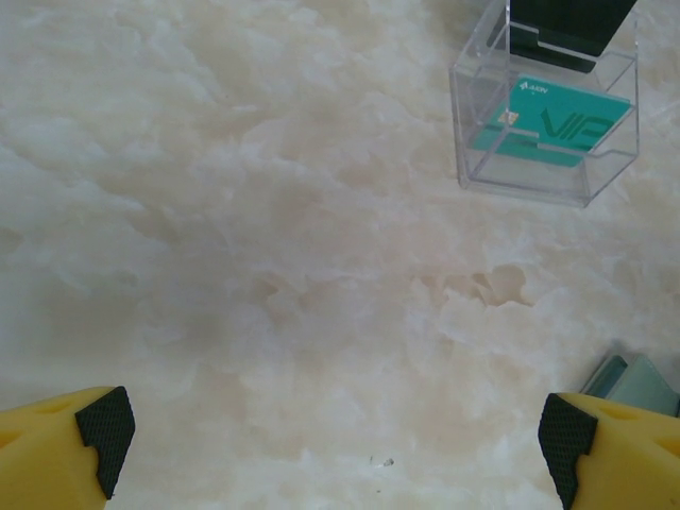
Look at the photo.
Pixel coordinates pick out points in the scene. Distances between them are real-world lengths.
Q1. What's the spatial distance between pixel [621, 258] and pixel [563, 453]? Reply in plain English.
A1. Approximately 27.1cm.

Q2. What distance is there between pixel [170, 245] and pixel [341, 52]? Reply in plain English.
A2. 17.0cm

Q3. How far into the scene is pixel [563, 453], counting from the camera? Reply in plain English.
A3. About 8.6cm from the camera.

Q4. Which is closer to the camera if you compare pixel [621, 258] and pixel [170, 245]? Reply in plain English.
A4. Pixel [170, 245] is the nearer one.

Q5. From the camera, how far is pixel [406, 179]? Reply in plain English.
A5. 26.4cm from the camera.

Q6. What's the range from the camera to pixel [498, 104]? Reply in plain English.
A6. Close to 25.4cm.

